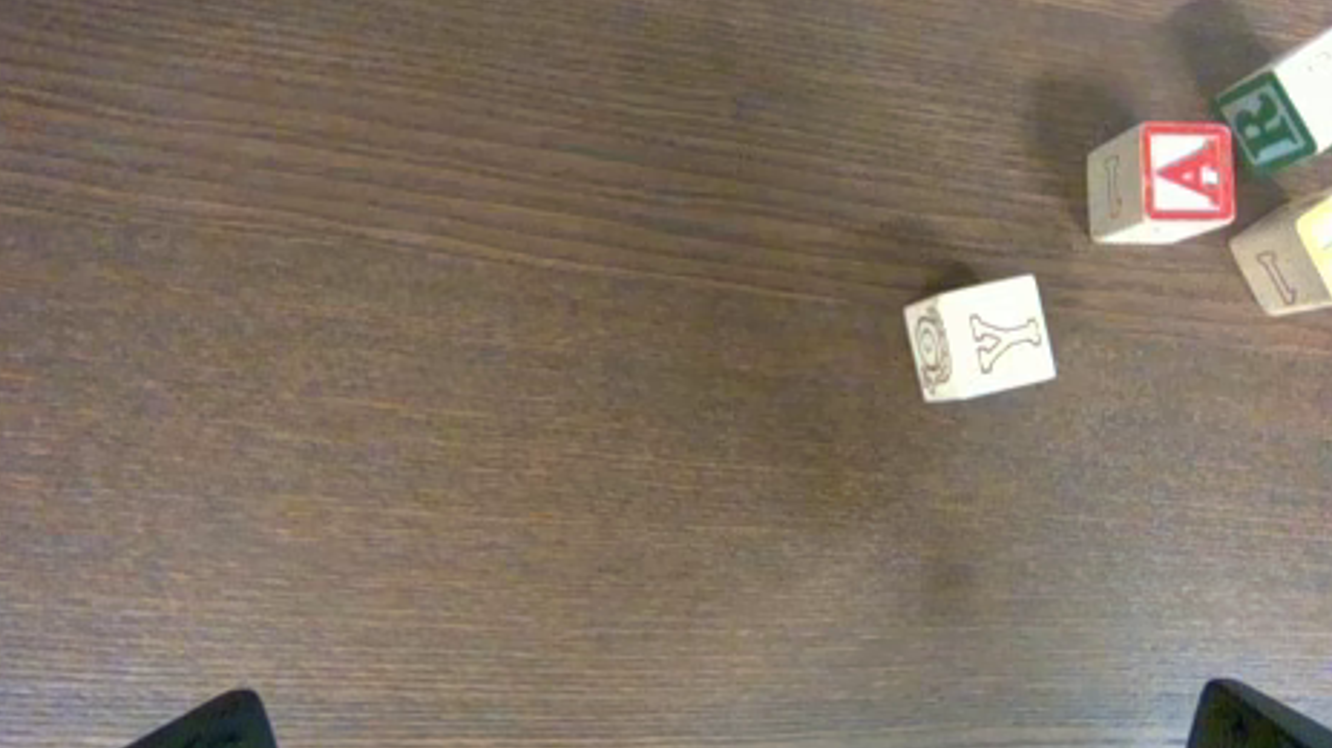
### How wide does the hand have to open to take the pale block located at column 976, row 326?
3.7 centimeters

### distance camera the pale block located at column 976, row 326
26.2 centimeters

